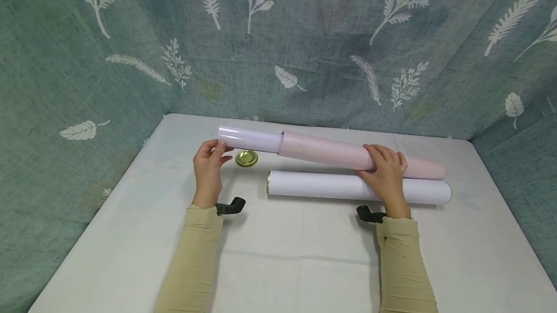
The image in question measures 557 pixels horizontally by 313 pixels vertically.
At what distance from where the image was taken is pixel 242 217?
0.494 metres

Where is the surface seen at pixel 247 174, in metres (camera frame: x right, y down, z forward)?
(-0.111, 0.058, 0.567)

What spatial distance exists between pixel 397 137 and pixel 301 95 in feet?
1.143

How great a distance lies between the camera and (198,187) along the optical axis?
42.2 cm

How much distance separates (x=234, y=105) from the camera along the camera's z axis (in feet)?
2.172

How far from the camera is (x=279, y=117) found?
66.6cm

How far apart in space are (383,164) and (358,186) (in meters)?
0.081

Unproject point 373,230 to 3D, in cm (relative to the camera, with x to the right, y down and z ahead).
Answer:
(19.6, 19.1, 48.6)

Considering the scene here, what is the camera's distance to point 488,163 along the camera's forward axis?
0.609m

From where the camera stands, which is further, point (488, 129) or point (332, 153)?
point (488, 129)

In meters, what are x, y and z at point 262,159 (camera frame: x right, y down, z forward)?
(-0.075, 0.012, 0.594)

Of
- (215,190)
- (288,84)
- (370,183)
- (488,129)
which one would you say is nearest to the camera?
(215,190)

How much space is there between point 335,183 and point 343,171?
40 millimetres

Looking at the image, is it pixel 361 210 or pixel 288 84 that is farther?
pixel 288 84

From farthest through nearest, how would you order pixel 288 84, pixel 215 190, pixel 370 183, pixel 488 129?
pixel 488 129
pixel 288 84
pixel 370 183
pixel 215 190

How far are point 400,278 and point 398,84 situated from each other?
0.509 meters

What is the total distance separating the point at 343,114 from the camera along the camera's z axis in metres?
0.655

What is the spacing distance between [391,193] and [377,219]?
0.069 m

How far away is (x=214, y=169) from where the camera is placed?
42.6 centimetres

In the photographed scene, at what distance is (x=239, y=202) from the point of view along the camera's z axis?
44.4 cm

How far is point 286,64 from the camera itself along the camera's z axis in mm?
546

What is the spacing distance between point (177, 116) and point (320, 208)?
564mm

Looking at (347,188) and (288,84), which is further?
(288,84)
